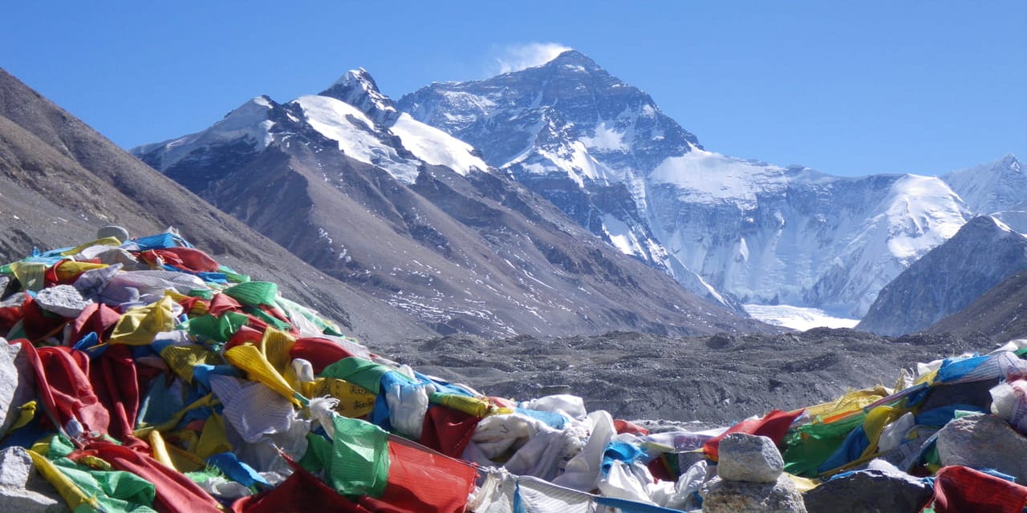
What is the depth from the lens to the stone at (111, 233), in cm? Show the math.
Edge pixels: (97, 231), (129, 235)
Real span across the line of sight ~ 35.4 cm
Apparent span = sqrt((129 - 97)**2 + (235 - 231)**2) = 32 px
Focal length ~ 1090 px
Depth = focal length * real span / apparent span = 1090 * 35.4 / 32 = 1205.8 cm
